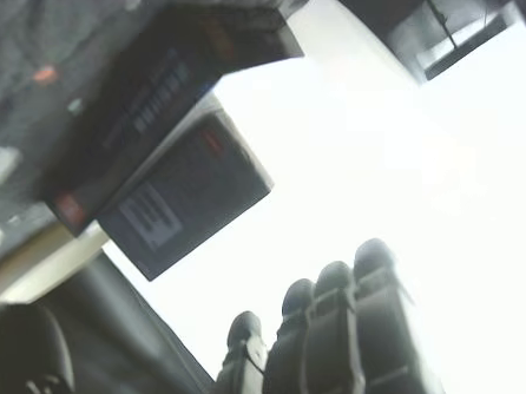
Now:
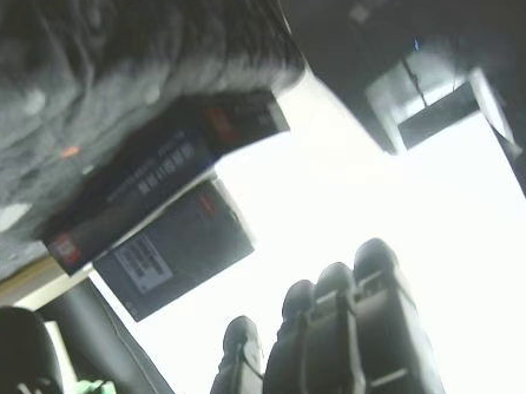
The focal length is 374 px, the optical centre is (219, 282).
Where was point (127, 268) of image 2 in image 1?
[135, 223]
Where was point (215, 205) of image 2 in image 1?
[223, 144]
